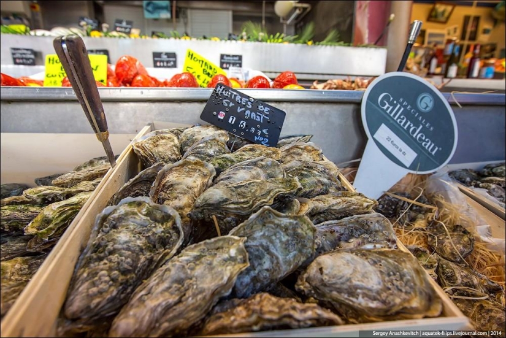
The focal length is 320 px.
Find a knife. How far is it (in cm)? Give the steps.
Location: (84, 85)
Edge pixels: (65, 36), (114, 165)
Apparent size = √((114 - 65)² + (165 - 36)²) = 138 px
True size ≈ 14.0 cm
Depth = focal length × true size / apparent size = 320 × 14.0 / 138 = 32.5 cm
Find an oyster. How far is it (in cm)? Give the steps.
Location: (371, 284)
Edge pixels: (300, 275), (440, 299)
Apparent size = √((440 - 300)² + (299 - 275)²) = 142 px
True size ≈ 12.5 cm
Depth = focal length × true size / apparent size = 320 × 12.5 / 142 = 28.2 cm
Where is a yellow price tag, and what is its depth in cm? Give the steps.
Location: (60, 72)
Edge pixels: (45, 72), (107, 67)
Apparent size = √((107 - 45)² + (72 - 67)²) = 62 px
True size ≈ 13.4 cm
Depth = focal length × true size / apparent size = 320 × 13.4 / 62 = 69.2 cm
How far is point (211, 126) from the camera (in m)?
0.485
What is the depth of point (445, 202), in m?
0.549
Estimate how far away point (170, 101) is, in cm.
54.2
